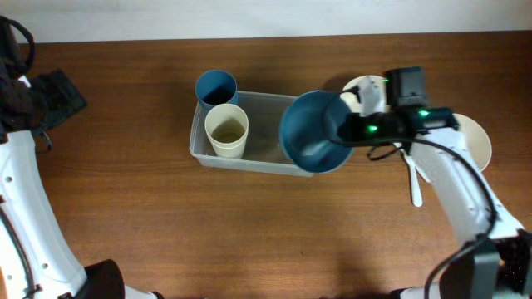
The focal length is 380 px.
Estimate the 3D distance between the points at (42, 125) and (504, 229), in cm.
59.7
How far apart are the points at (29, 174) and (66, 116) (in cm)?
18.2
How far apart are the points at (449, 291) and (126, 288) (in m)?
0.455
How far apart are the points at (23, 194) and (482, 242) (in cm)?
48.6
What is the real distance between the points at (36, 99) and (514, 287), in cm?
60.4
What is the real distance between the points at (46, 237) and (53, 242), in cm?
1.3
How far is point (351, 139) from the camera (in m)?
0.722
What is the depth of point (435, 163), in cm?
52.0
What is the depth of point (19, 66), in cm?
43.8
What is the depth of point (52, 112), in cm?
53.5
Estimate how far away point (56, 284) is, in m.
0.381
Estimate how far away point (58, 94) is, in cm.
53.8
